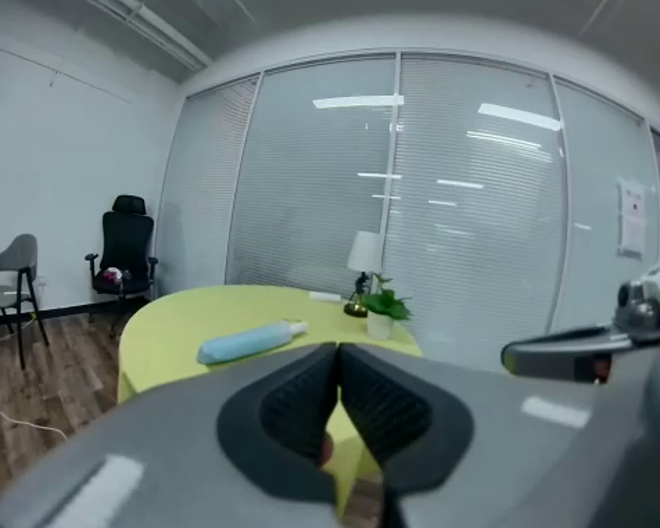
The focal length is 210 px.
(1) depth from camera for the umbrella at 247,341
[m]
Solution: 0.481 m
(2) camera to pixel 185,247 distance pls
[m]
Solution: 1.622 m
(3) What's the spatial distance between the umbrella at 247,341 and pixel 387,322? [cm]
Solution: 44.2 cm
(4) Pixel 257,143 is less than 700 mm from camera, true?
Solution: no
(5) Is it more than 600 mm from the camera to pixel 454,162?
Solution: yes
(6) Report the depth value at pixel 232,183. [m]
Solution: 1.411 m
